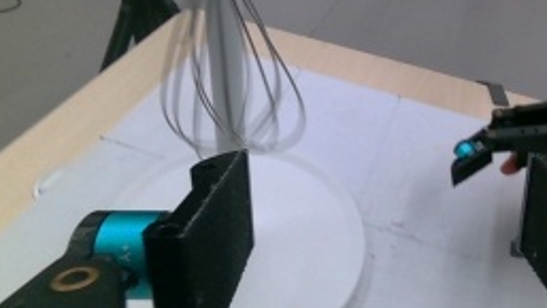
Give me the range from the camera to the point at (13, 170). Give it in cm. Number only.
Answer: 44.8
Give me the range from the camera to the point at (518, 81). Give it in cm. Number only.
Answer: 161.5
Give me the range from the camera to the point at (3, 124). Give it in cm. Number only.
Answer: 141.5
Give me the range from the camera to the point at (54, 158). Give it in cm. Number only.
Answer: 45.7
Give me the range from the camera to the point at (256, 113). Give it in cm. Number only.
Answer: 50.0
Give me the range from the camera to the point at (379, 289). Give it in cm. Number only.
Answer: 35.1
